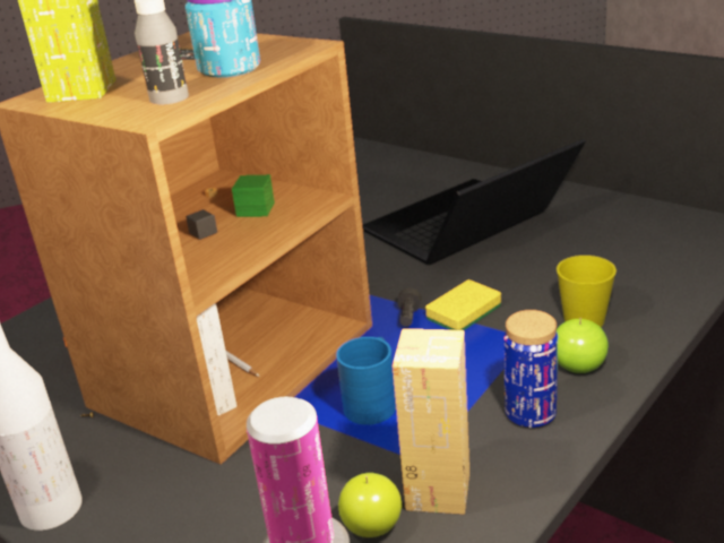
Which is the far one, the bottle at (160, 53) or the cube at (201, 224)?
(A) the bottle (B) the cube
B
Which is the far one, point (49, 464) or the cup at (585, 294)?
(A) point (49, 464) (B) the cup at (585, 294)
B
Which is the far one, point (163, 496) or the bolt at (408, 304)?
(A) point (163, 496) (B) the bolt at (408, 304)
B
Which is the far one, point (36, 428) or point (428, 319)?
(A) point (36, 428) (B) point (428, 319)
B
Which is the far one, point (157, 192) or point (55, 354)?
(A) point (157, 192) (B) point (55, 354)
B
depth from camera for point (192, 396)
(A) 225.0 cm (B) 112.0 cm (C) 158.7 cm (D) 79.0 cm
B
